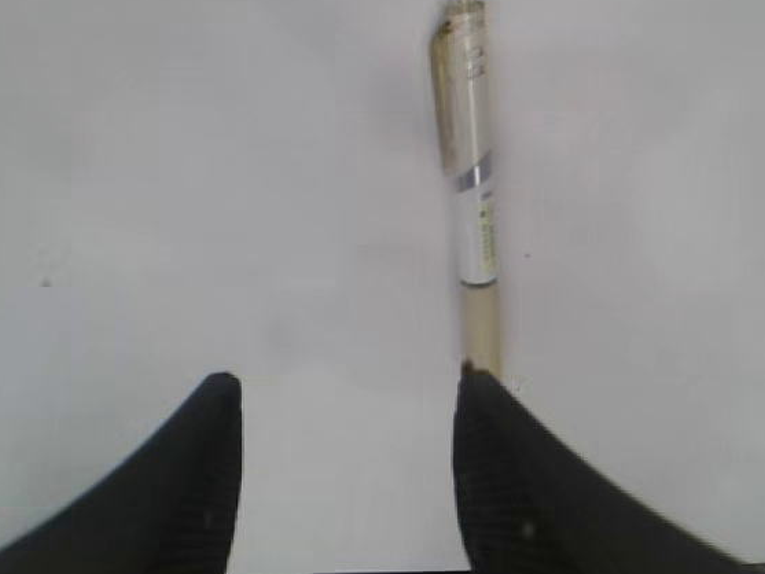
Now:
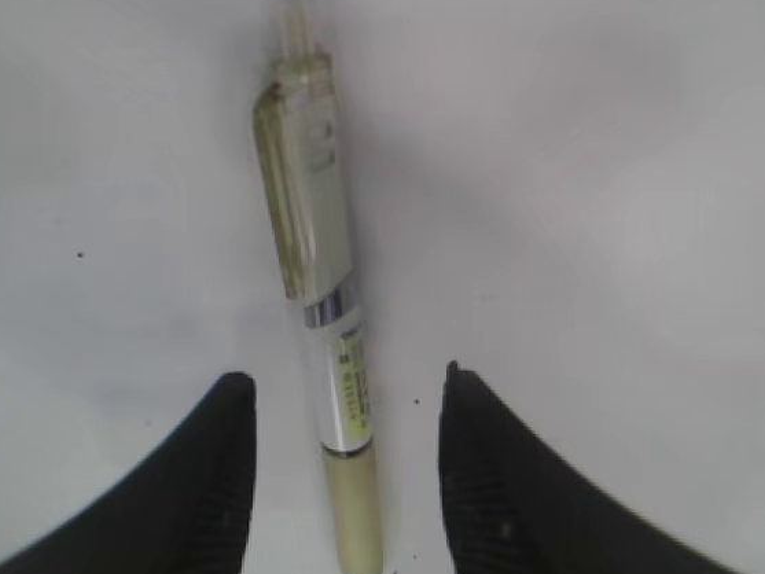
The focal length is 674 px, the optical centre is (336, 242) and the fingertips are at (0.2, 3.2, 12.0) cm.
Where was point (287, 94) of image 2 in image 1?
[455, 28]
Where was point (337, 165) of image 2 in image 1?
[484, 75]
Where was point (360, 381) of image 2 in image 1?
[492, 231]
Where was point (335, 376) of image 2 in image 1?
[474, 228]
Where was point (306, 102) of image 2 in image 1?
[468, 32]
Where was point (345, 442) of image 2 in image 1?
[478, 277]
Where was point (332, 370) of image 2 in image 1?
[472, 223]
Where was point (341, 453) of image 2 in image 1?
[475, 285]
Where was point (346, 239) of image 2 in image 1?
[488, 127]
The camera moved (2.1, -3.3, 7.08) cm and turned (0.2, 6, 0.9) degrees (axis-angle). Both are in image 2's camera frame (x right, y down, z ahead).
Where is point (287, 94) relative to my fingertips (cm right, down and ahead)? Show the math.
Same point in image 1: (455, 28)
Lens distortion: small
Without the rotation = (455, 28) rotated by (-0.2, -6, -0.9) degrees = (380, 32)
Parallax in x = 380 − 287 = 93 px
Pixels from centre = 380 − 336 = 44 px
Depth = (focal length × move right − pixels from centre × move ahead) / parallax = (674 × 2.1 − 44 × 7.08) / 93 = (1415.4 − 311.52) / 93 = 1103.88 / 93 = 11.9 cm
Right of the camera = (x − centre x) × depth / focal length = (287 − 336) × 11.9 / 674 = -0.9 cm
Down from the camera = (y − centre y) × depth / focal length = (94 − 242) × 11.9 / 674 = -2.6 cm
Offset = (right, down, depth) − fingertips = (-0.9, -2.6, 11.9) − (0.2, 3.2, 12.0) = (-1.1, -5.8, -0.1) cm
Between the fingers? no
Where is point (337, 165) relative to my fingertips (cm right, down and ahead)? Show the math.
Same point in image 1: (484, 75)
Lens distortion: small
Without the rotation = (484, 75) rotated by (-0.2, -6, -0.9) degrees = (409, 79)
Parallax in y = 79 − 165 = -86 px
Pixels from centre = 79 − 242 = -163 px
Depth = (focal length × move down − pixels from centre × move ahead) / parallax = (674 × (-3.3) − (-163) × 7.08) / (-86) = (-2224.2 − (-1154.04)) / (-86) = -1070.16 / (-86) = 12.4 cm
Right of the camera = (x − centre x) × depth / focal length = (337 − 336) × 12.4 / 674 = 0.0 cm
Down from the camera = (y − centre y) × depth / focal length = (165 − 242) × 12.4 / 674 = -1.4 cm
Offset = (right, down, depth) − fingertips = (0.0, -1.4, 12.4) − (0.2, 3.2, 12.0) = (-0.2, -4.6, 0.4) cm
Between the fingers? no
